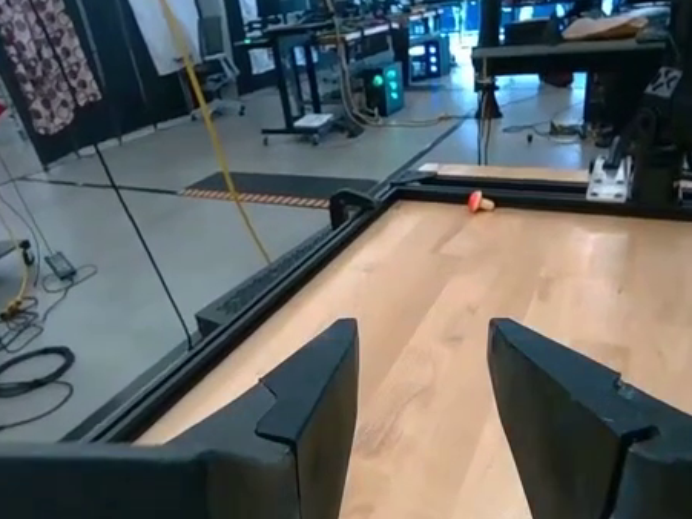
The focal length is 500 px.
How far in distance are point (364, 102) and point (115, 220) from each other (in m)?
2.740

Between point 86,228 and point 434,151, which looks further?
point 434,151

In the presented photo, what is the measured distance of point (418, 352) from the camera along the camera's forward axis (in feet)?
1.497

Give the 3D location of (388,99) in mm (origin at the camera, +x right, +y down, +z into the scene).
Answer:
(451, -1659, 5137)

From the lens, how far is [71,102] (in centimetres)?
489.4

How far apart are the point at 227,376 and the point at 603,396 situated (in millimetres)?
434

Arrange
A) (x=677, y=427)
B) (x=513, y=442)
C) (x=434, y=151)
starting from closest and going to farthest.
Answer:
(x=677, y=427), (x=513, y=442), (x=434, y=151)

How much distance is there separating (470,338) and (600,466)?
1.347 ft

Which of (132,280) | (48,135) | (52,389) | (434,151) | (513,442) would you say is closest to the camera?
(513,442)

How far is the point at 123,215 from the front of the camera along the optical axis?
12.195 ft

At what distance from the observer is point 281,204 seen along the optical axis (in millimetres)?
3411

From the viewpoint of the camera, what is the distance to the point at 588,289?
50.3 cm

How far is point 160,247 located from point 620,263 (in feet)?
9.474

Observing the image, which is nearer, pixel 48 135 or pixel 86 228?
pixel 86 228

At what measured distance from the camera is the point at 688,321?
0.433 m

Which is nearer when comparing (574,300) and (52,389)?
(574,300)

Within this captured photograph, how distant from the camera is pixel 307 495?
63 millimetres

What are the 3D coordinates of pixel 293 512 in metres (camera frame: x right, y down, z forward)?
(-0.006, 0.029, 0.057)

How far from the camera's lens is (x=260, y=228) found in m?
3.105

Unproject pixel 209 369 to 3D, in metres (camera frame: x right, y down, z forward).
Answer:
(-0.127, 0.103, 0.476)

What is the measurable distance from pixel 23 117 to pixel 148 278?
298.3 cm

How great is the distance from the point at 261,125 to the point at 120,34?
1.672 metres

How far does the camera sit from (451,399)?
0.396m
